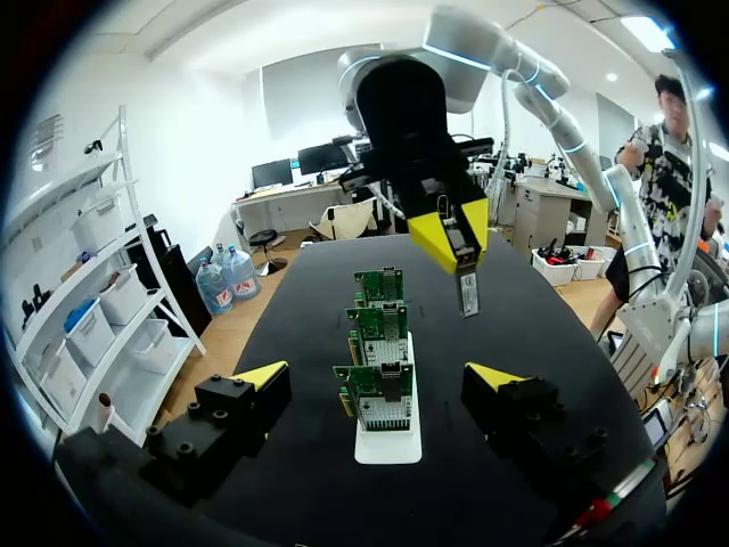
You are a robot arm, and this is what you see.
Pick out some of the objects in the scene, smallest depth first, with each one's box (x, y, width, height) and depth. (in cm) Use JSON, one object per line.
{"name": "white plastic base", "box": [354, 333, 67, 132], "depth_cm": 23.7}
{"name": "green circuit board", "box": [346, 304, 62, 37], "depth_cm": 24.6}
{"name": "green circuit board", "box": [354, 267, 50, 41], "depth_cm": 31.6}
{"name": "white storage bin", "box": [532, 250, 44, 36], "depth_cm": 153.5}
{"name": "large plastic water bottle", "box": [196, 258, 36, 57], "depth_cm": 165.1}
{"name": "beige chair", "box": [310, 197, 67, 42], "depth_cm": 176.2}
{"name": "large plastic water bottle", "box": [223, 245, 38, 55], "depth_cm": 178.4}
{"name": "black stool", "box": [248, 229, 39, 47], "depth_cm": 213.1}
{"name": "black computer monitor", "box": [298, 144, 51, 30], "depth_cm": 261.8}
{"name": "black computer monitor", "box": [252, 158, 41, 30], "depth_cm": 279.0}
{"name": "white desk", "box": [231, 182, 121, 56], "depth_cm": 309.0}

